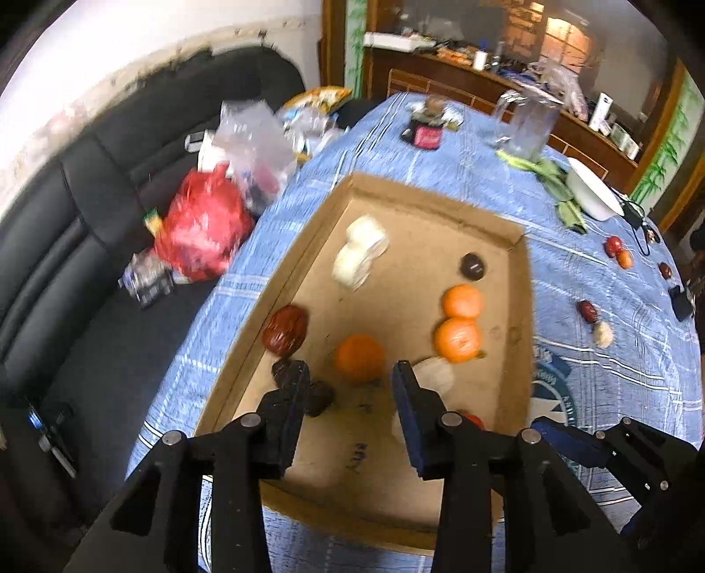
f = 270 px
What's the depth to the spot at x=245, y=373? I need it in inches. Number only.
7.0
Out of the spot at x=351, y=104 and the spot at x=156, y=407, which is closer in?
spot at x=156, y=407
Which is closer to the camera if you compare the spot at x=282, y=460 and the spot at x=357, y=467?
spot at x=282, y=460
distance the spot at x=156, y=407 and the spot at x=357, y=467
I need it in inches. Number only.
6.5
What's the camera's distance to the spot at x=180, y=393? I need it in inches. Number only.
6.8
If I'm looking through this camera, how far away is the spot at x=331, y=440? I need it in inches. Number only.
6.6
